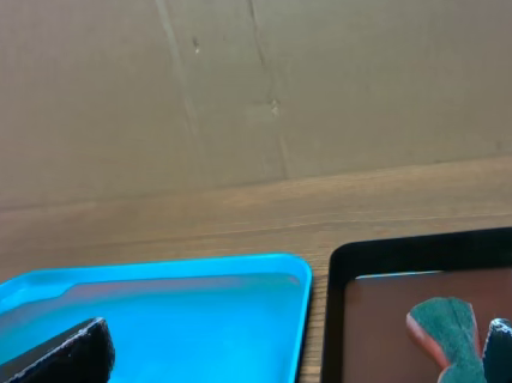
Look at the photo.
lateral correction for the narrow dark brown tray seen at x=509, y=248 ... Right
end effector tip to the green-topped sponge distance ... 22.2 cm
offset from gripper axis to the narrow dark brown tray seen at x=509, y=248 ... 19.1 cm right / 11.6 cm down
